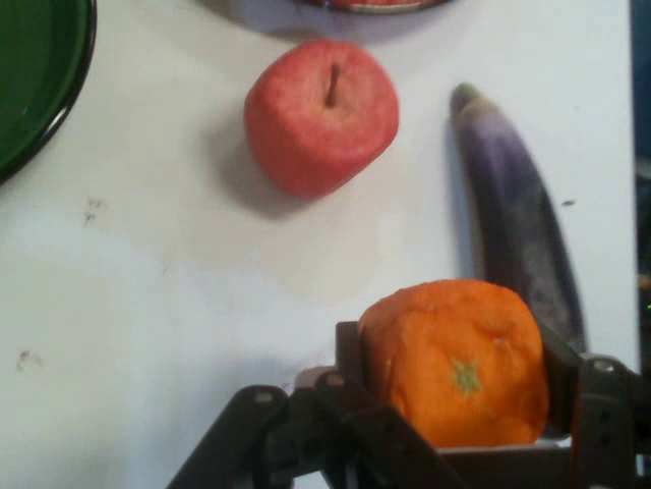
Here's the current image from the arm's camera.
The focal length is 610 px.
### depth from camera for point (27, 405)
Around 0.272 meters.

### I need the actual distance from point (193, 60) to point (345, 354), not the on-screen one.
That's roughly 0.228 meters.

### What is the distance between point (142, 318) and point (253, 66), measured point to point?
About 0.149 meters.

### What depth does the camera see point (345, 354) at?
That's 0.160 meters.

